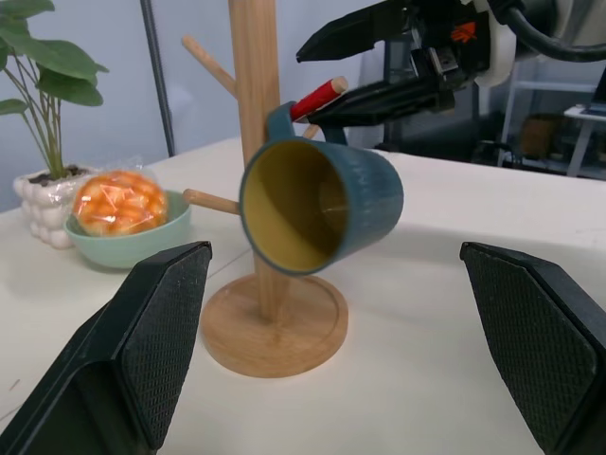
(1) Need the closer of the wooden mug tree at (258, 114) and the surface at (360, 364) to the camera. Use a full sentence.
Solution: Depth-wise, of the wooden mug tree at (258, 114) and the surface at (360, 364), the nearer is the wooden mug tree at (258, 114).
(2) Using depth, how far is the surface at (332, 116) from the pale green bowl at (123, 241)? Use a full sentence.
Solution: The distance of the surface at (332, 116) from the pale green bowl at (123, 241) is about 251 mm.
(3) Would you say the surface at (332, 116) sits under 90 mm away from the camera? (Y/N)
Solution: N.
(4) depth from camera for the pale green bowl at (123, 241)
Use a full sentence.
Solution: The camera depth at the pale green bowl at (123, 241) is 365 mm.
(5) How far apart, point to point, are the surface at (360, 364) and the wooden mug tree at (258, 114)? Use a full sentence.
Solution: As the crow flies, the surface at (360, 364) to the wooden mug tree at (258, 114) is 196 mm.
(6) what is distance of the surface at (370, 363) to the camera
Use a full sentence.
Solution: Along the camera's viewing axis, the surface at (370, 363) is 285 mm out.
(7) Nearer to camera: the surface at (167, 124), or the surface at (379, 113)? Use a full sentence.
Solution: For the surface at (167, 124) versus the surface at (379, 113), closer to the camera is the surface at (379, 113).
